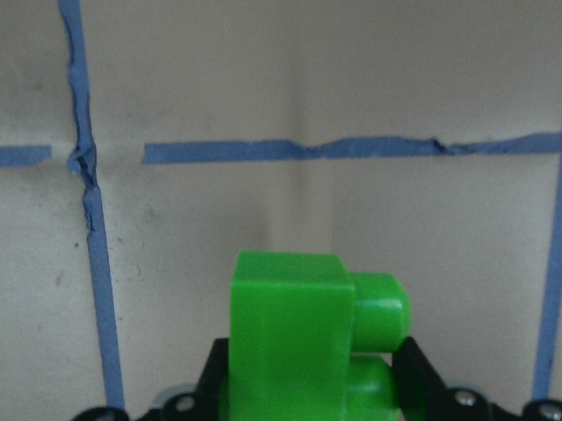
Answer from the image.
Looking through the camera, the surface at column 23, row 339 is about 223 mm away.
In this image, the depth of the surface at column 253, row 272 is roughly 127 mm.
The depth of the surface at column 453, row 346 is 224 mm.
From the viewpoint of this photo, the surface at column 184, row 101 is 198 mm away.
